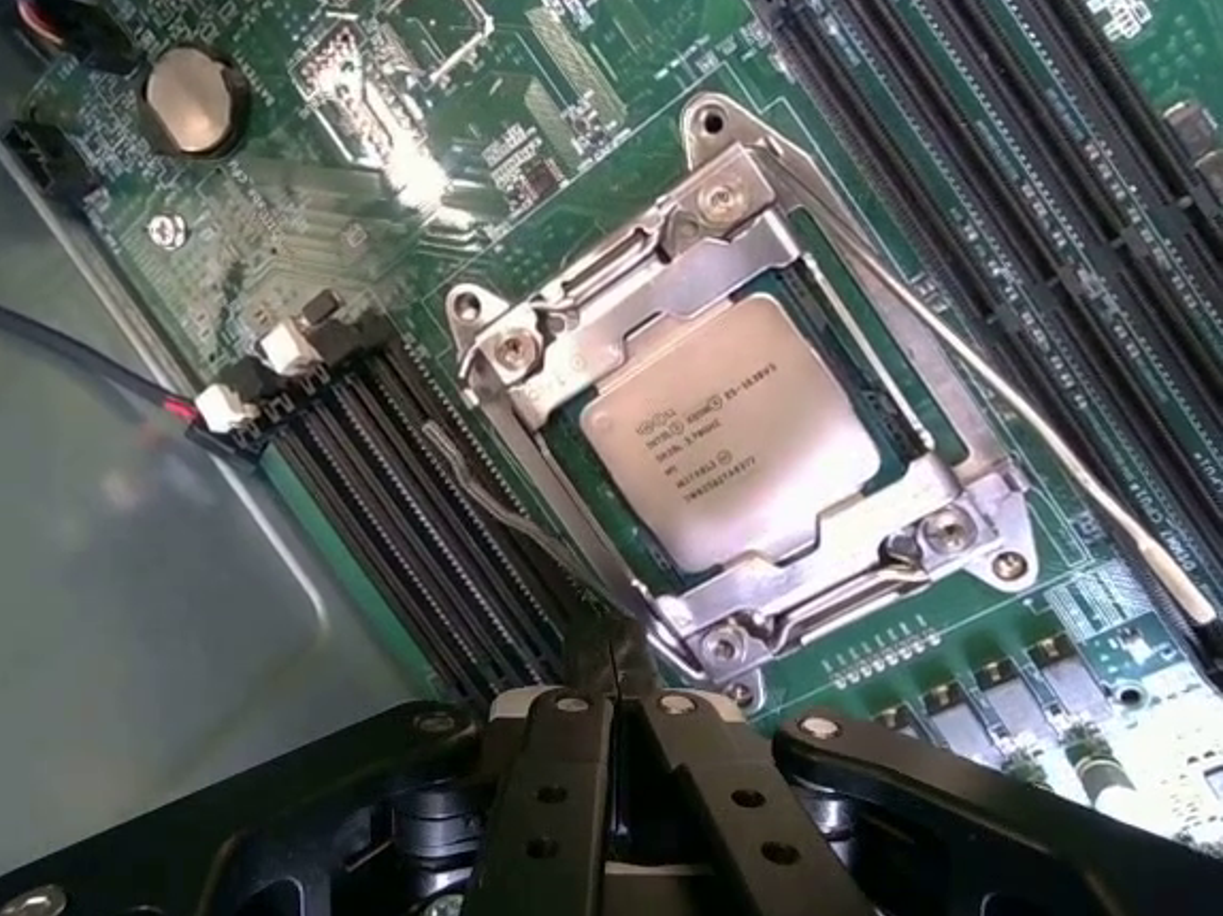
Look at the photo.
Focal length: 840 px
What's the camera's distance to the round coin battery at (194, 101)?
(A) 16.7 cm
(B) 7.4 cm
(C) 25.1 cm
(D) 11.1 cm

(A) 16.7 cm

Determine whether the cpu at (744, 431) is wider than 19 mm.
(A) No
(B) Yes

(B) Yes

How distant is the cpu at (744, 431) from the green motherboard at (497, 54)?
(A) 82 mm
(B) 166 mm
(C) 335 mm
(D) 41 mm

(A) 82 mm

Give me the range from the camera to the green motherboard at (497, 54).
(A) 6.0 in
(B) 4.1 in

(A) 6.0 in

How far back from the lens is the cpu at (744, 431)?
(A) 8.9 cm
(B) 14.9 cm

(B) 14.9 cm

